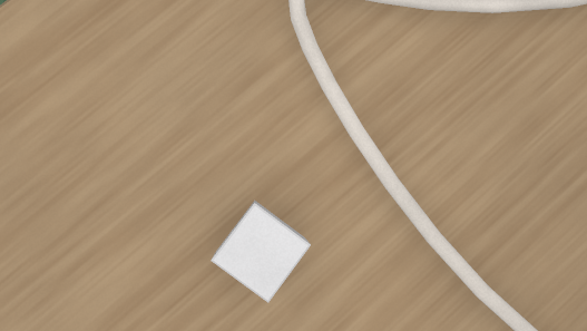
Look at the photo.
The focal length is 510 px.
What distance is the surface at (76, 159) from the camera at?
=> 0.212 meters
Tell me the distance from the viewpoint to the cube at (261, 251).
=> 0.189 meters
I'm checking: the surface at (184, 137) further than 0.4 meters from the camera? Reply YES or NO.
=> NO
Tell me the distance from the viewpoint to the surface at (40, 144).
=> 0.211 meters
